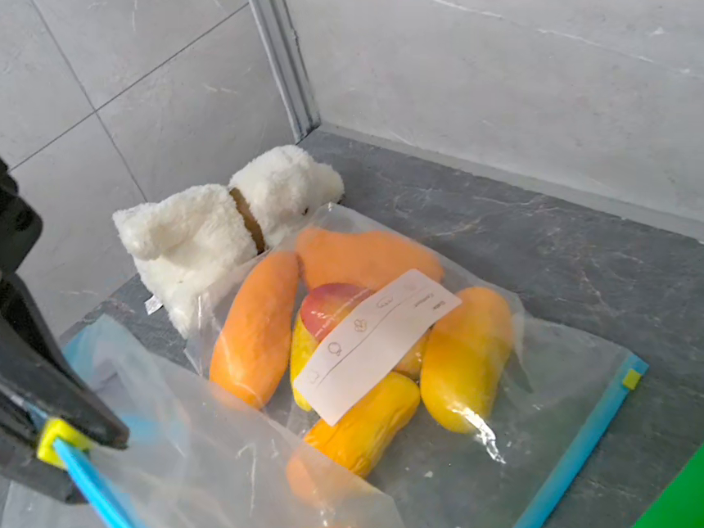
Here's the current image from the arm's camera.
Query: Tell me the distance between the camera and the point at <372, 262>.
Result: approx. 0.486 metres
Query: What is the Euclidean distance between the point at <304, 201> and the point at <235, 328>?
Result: approx. 0.175 metres
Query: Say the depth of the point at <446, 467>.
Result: approx. 0.400 metres
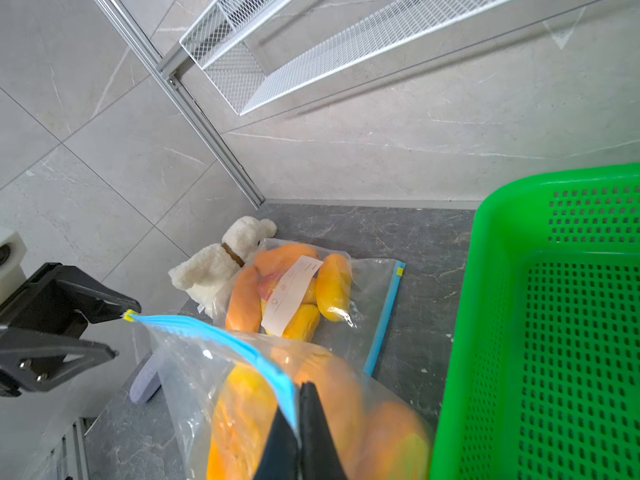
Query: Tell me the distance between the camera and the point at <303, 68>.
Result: approx. 0.377 metres
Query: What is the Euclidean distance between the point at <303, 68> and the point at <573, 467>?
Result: approx. 0.487 metres
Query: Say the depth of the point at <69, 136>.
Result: approx. 0.564 metres
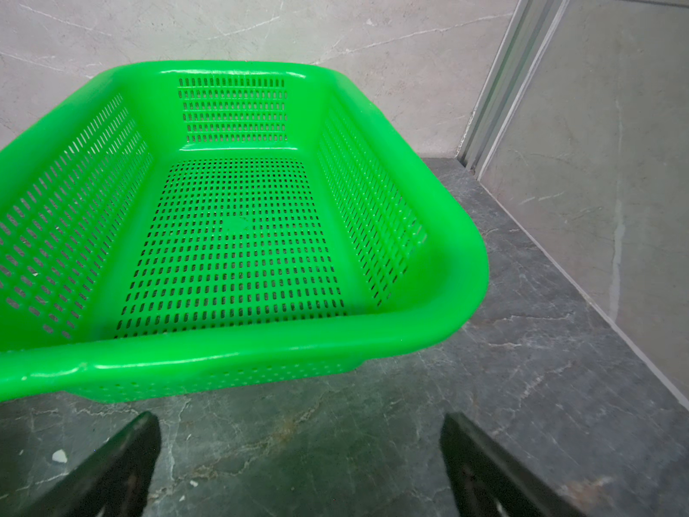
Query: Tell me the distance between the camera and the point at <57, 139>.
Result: approx. 0.170 metres
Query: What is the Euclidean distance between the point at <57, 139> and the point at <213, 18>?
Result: approx. 0.236 metres
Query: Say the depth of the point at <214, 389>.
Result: approx. 0.164 metres
